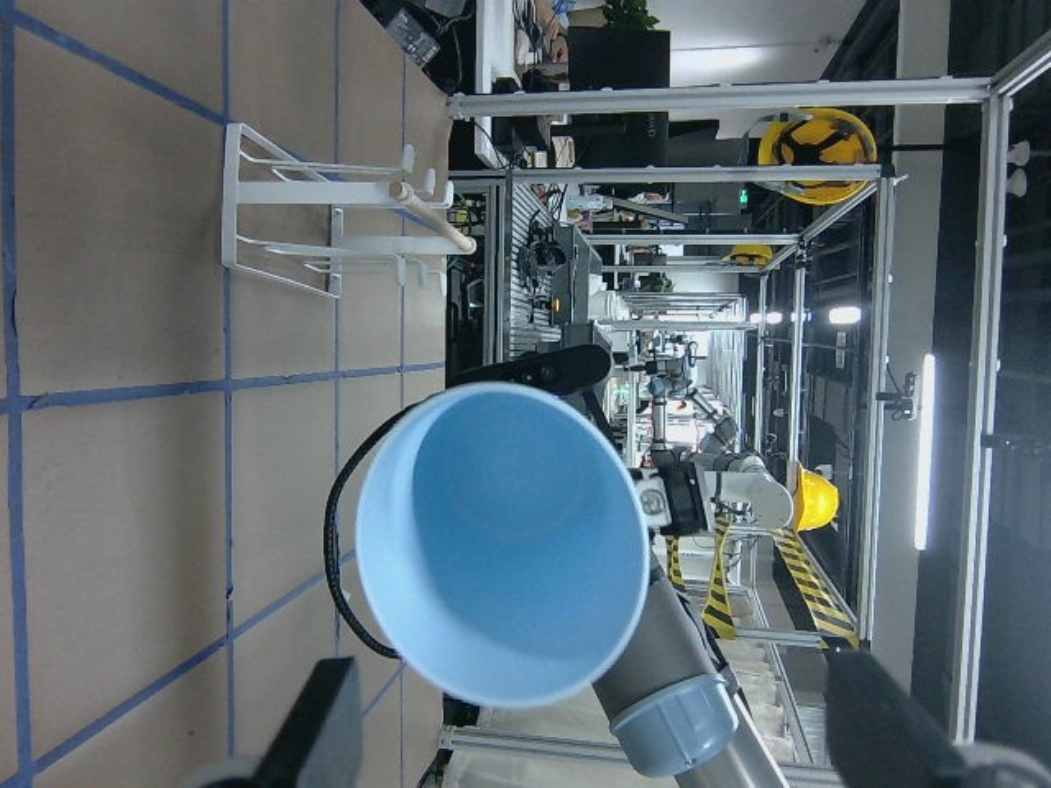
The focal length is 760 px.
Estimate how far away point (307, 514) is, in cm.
87.0
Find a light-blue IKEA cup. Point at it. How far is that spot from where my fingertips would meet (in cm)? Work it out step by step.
Where the fingertips would meet: at (589, 670), depth ≈ 16.0 cm
Light-blue IKEA cup: at (504, 549), depth ≈ 26.7 cm
Ahead = object depth - fingertip depth = 26.7 - 16.0 = 10.7 cm
Right of the fingertips ≈ -2.1 cm
Down from the fingertips ≈ -0.4 cm
Straight-line distance = sqrt(ahead^2 + right^2 + down^2) = sqrt(10.7^2 + (-2.1)^2 + (-0.4)^2) = 10.9 cm
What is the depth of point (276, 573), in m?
0.806
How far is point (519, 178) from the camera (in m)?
1.941
